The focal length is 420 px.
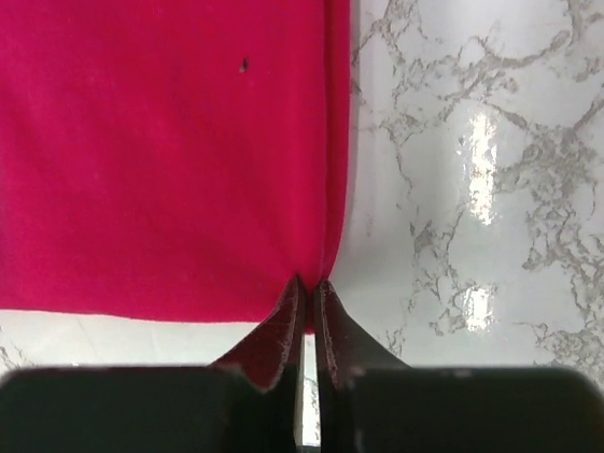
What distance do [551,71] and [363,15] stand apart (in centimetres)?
5.6

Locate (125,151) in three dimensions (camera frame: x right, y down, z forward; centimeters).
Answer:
(-6.2, -2.6, 14.9)

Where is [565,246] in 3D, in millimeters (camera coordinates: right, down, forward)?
(83, 6, 128)

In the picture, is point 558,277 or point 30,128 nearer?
point 558,277

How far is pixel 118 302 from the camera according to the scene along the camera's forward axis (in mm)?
171

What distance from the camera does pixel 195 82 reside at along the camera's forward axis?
0.446ft

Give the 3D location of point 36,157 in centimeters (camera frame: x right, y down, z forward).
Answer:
(-9.9, -2.6, 15.9)

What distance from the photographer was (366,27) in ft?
0.41

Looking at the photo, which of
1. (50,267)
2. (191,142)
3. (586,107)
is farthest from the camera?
(50,267)

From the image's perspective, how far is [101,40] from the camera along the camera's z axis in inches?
5.44

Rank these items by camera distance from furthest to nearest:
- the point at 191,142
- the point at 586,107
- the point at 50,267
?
the point at 50,267 → the point at 191,142 → the point at 586,107

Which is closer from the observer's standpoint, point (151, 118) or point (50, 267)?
point (151, 118)

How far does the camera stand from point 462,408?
32 millimetres

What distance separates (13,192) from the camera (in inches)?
6.50

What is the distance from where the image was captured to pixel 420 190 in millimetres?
134

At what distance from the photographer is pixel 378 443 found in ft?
0.10

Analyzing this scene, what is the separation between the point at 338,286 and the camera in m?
0.15

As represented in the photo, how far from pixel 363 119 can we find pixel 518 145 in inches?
1.86

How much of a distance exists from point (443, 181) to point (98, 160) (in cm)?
12.0

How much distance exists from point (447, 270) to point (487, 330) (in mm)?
26

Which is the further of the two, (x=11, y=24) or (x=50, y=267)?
(x=50, y=267)

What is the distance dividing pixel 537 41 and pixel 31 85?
0.16 metres
